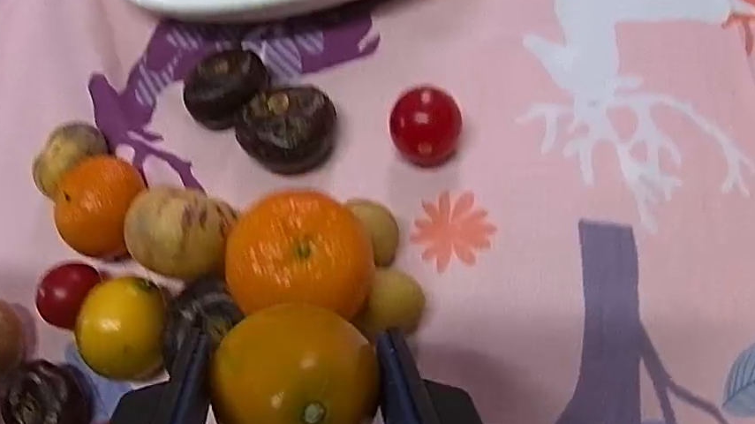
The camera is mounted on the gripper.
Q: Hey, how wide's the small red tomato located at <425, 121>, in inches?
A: I'd estimate 1.1 in.
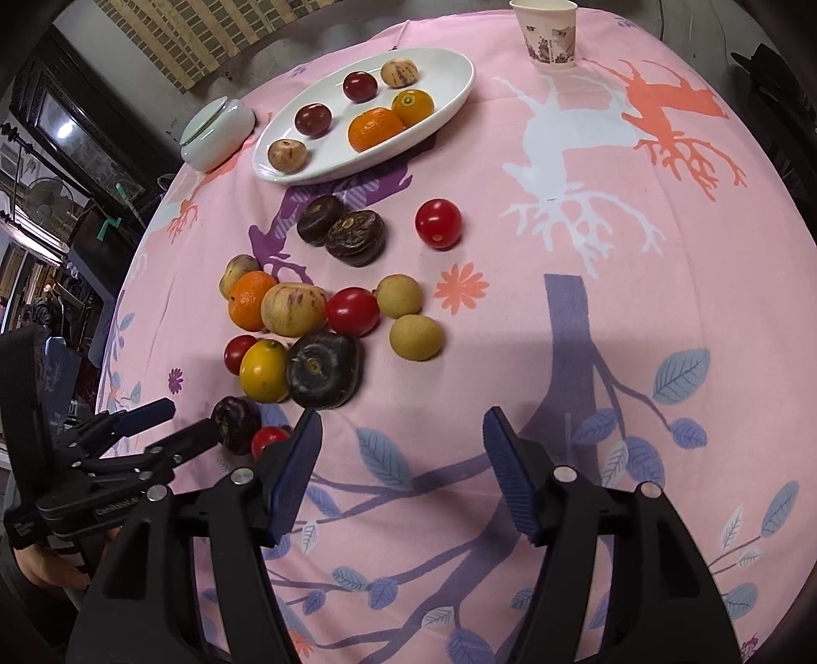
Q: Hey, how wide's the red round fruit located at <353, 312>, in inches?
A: I'd estimate 1.2 in.
